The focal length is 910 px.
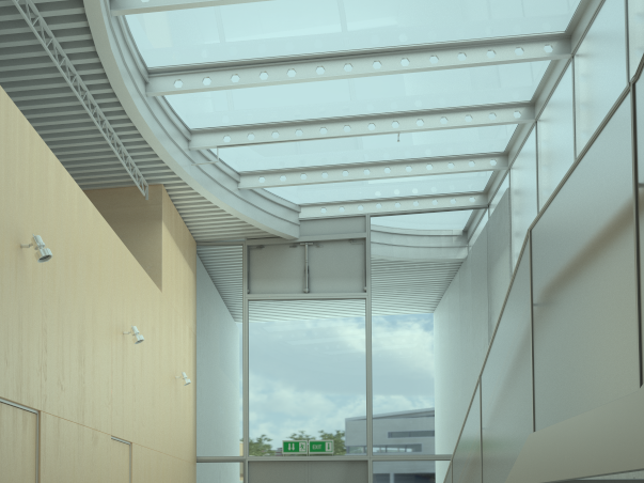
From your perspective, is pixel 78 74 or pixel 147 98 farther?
pixel 147 98

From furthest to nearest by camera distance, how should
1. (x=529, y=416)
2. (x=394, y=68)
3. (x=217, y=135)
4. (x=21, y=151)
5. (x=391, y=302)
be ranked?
(x=391, y=302) > (x=217, y=135) > (x=394, y=68) > (x=21, y=151) > (x=529, y=416)

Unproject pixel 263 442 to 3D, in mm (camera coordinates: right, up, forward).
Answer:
(-935, -3162, 14200)

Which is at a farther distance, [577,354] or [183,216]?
[183,216]

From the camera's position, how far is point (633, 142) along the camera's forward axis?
3088 millimetres

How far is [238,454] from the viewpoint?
14.2m

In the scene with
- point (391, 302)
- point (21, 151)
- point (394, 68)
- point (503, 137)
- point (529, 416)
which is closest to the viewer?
point (529, 416)

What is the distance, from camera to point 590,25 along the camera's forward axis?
31.8 ft

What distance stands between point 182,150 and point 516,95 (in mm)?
4102

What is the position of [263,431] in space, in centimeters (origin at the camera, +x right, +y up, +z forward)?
(-94, -298, 1426)

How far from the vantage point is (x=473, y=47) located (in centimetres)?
1037

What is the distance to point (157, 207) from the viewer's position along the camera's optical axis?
1220 cm

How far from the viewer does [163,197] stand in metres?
12.3

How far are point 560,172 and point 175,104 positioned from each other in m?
4.45

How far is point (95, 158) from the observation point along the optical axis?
11225 millimetres

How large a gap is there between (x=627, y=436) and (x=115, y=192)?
10.1m

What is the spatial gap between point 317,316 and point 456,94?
15.1ft

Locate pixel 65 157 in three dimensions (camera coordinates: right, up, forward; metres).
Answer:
(-3.01, 0.94, 11.15)

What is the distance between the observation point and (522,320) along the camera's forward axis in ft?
15.4

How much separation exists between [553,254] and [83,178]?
889cm

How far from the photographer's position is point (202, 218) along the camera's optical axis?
13.9 meters

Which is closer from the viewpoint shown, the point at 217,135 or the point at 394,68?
the point at 394,68

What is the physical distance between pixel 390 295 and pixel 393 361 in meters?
1.08
